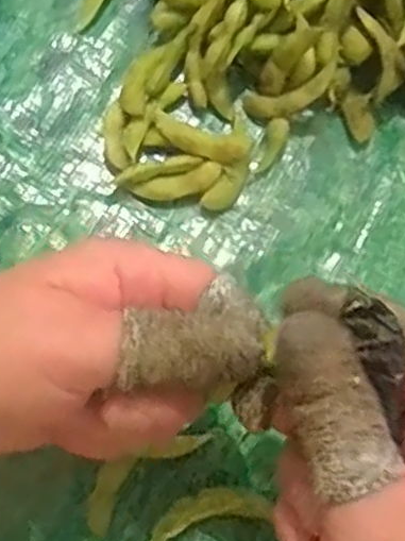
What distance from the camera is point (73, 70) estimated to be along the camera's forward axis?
1.147ft

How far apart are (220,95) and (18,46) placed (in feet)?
0.34

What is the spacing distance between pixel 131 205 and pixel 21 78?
0.279 feet

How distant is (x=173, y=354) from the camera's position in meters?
0.22

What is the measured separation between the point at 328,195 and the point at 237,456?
0.13m

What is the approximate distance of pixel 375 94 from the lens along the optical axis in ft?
1.11

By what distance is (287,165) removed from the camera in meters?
0.34

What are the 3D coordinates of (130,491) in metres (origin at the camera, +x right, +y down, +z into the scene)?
(-0.030, 0.090, 0.299)

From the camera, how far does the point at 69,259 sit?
233mm

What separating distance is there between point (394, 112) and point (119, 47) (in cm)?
13.9

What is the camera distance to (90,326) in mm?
212

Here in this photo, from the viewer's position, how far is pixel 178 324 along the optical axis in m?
0.22

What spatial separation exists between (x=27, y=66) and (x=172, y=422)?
0.20m

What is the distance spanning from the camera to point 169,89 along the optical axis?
0.34 metres

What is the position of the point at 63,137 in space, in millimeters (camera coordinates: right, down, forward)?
(-67, -64, 339)

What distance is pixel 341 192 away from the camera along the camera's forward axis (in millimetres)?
343

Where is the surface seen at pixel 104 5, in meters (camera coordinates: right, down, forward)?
(-0.050, -0.134, 0.358)

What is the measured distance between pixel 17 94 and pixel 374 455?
0.785 feet
